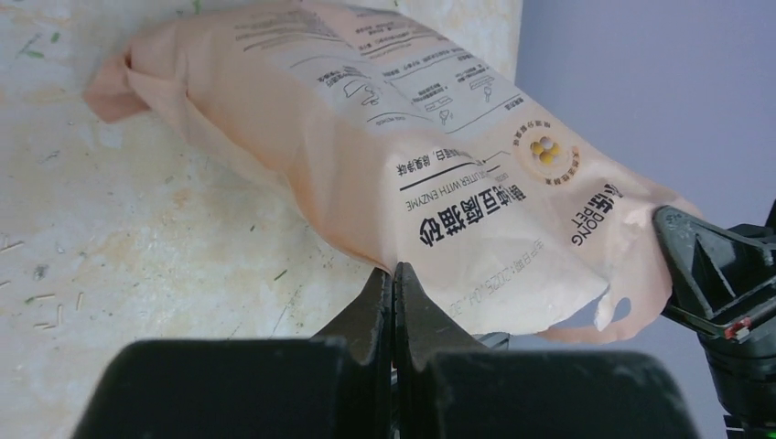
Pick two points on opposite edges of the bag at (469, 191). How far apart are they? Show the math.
Actual span ≈ 34.8 cm
Opposite edges: (174, 21), (664, 304)
Span in the image = √((664 - 174)² + (304 - 21)²) = 566 px
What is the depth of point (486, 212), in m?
0.178
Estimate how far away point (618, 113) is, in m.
0.627
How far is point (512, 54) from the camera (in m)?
0.639
